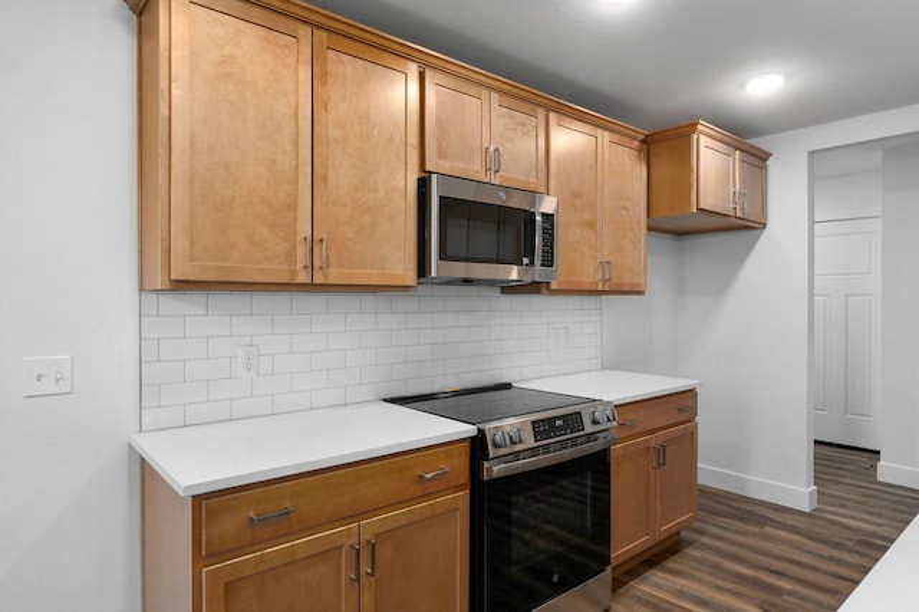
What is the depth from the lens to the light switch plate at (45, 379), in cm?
177.3
